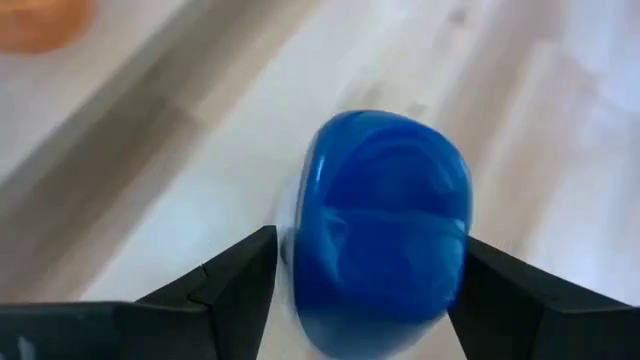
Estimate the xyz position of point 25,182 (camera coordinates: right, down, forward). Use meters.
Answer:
(-0.095, 0.000, 0.102)

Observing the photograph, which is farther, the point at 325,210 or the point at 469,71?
the point at 469,71

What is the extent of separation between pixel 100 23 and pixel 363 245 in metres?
0.118

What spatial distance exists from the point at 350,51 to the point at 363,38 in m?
0.012

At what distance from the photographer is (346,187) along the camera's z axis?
76 millimetres

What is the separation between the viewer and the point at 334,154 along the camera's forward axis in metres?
0.079

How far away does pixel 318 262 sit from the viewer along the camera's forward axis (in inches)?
2.76

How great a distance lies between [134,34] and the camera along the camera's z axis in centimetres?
11.4

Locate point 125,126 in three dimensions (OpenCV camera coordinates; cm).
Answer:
(-9.2, -2.6, 15.0)

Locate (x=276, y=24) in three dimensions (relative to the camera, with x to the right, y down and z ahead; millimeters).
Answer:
(-26, -87, 177)

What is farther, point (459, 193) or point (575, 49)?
point (575, 49)

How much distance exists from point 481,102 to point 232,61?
144 mm

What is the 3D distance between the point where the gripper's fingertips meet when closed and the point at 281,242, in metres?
0.051

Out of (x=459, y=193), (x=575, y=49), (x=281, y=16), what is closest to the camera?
(x=459, y=193)

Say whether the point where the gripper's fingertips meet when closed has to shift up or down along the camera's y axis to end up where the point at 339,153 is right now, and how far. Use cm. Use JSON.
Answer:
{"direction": "up", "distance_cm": 2.6}

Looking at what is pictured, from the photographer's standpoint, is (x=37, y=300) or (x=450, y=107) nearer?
(x=37, y=300)

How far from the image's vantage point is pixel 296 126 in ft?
0.546

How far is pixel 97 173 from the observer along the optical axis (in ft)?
0.470

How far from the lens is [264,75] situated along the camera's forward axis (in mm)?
169

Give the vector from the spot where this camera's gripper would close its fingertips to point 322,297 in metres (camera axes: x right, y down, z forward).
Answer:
(-0.010, 0.007, -0.037)

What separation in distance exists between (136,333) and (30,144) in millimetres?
96

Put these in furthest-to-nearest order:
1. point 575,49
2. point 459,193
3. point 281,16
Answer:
1. point 575,49
2. point 281,16
3. point 459,193

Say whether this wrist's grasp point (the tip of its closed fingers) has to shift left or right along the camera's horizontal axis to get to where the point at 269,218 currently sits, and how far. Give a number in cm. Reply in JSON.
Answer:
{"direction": "left", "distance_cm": 3.5}

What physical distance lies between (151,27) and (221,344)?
0.110m

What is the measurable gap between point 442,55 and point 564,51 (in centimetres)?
9.3

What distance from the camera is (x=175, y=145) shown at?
15.2 centimetres

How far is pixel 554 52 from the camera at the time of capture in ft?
0.698
